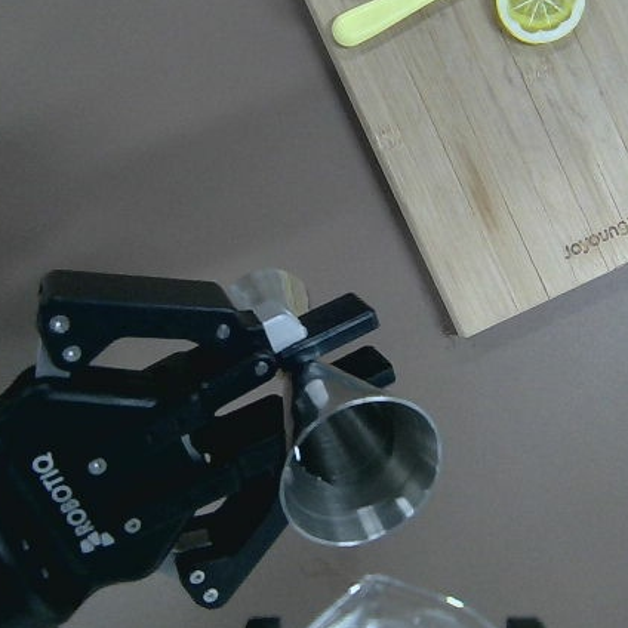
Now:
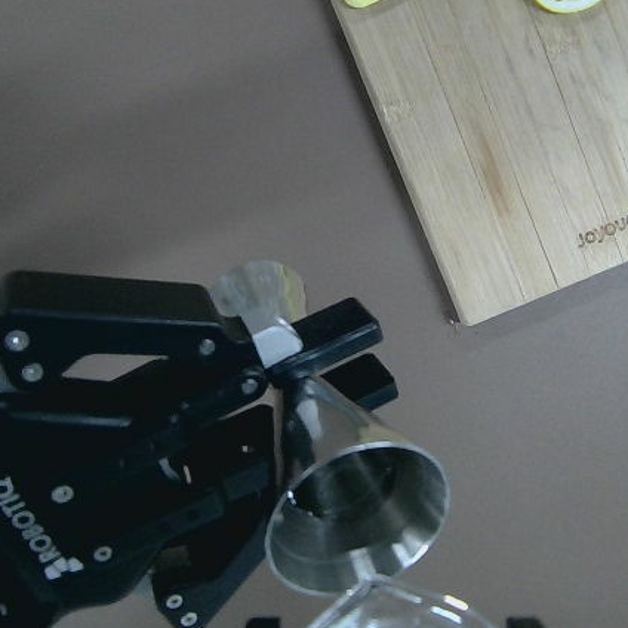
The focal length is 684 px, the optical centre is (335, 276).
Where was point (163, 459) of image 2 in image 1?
[185, 436]
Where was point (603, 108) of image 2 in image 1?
[580, 129]
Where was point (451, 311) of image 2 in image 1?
[448, 324]
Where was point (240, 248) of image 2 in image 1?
[247, 272]
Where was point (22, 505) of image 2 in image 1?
[61, 480]
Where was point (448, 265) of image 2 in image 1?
[443, 281]
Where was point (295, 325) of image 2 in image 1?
[299, 317]
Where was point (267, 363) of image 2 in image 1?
[276, 348]
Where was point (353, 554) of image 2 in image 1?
[360, 512]
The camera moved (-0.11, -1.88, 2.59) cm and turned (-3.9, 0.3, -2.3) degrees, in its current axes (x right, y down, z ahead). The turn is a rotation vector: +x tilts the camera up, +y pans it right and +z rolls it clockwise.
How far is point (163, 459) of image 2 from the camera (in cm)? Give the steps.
Match in image 1: (185, 436)
Lens distortion: small
With the camera's turn undone = (185, 436) rotated by (3.9, -0.3, 2.3) degrees = (178, 382)
Disparity in y = 382 − 459 = -77 px
Pixels from centre = 382 − 276 = 106 px
Depth = (focal length × move down − pixels from centre × move ahead) ÷ disparity = (684 × (-1.88) − 106 × 2.59) ÷ (-77) = (-1285.92 − 274.54) ÷ (-77) = -1560.46 ÷ (-77) = 20.3 cm
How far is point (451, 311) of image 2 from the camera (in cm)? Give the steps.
Match in image 1: (448, 324)
Lens distortion: small
With the camera's turn undone = (448, 324) rotated by (3.9, -0.3, 2.3) degrees = (443, 282)
Disparity in y = 282 − 311 = -29 px
Pixels from centre = 282 − 276 = 6 px
Depth = (focal length × move down − pixels from centre × move ahead) ÷ disparity = (684 × (-1.88) − 6 × 2.59) ÷ (-29) = (-1285.92 − 15.54) ÷ (-29) = -1301.46 ÷ (-29) = 44.9 cm
